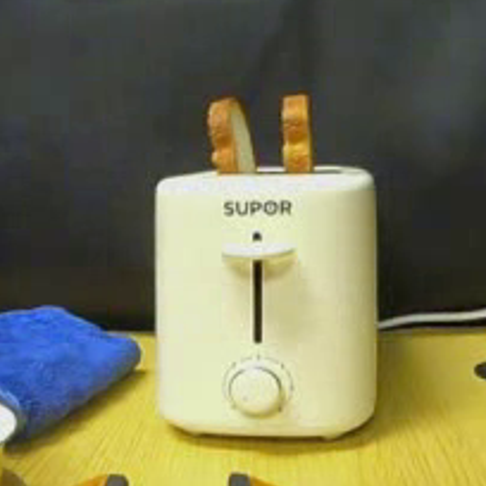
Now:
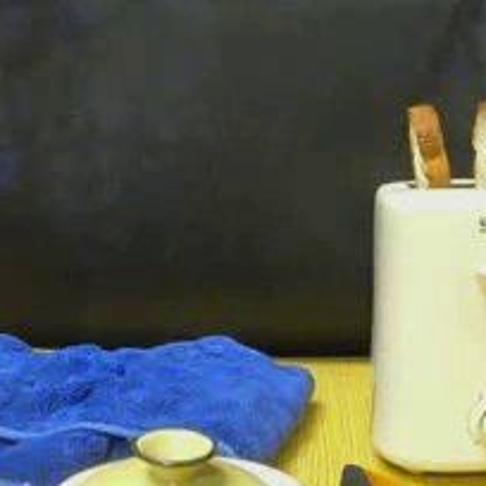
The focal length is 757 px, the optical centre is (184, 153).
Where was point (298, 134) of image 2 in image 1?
[140, 126]
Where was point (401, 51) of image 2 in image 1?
[234, 48]
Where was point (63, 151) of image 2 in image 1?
out of view
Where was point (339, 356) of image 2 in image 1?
hidden
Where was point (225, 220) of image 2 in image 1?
[74, 204]
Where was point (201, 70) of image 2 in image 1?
[50, 68]
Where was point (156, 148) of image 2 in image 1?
[12, 140]
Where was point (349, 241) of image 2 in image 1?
hidden
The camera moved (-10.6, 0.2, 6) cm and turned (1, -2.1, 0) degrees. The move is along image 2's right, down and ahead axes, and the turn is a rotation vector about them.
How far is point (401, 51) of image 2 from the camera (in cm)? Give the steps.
In image 1: (234, 48)
Lens distortion: too large to triangulate
Depth by eye ≈ 57.2 cm
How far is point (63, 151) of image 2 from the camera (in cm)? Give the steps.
In image 1: out of view, so can't triangulate
Depth by eye ≈ 62.1 cm
